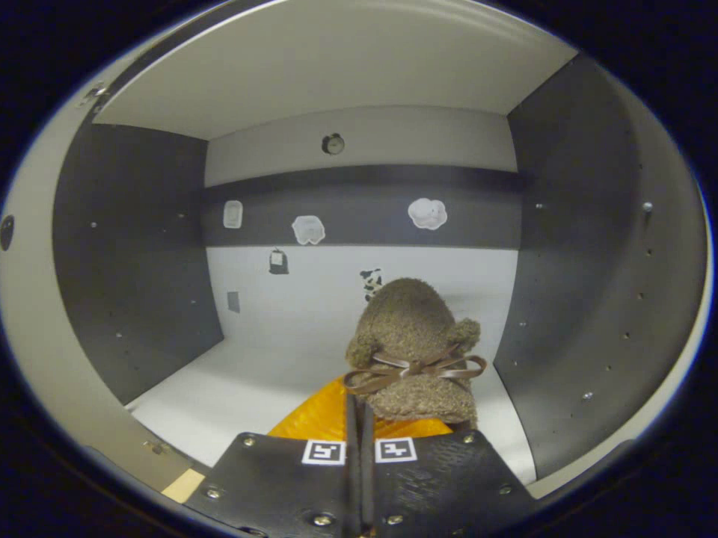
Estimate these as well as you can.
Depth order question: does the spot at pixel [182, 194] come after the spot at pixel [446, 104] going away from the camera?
yep
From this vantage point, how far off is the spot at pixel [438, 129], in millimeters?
260 mm
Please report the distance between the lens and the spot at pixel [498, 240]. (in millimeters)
281 mm
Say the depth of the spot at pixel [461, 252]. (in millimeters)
295 mm
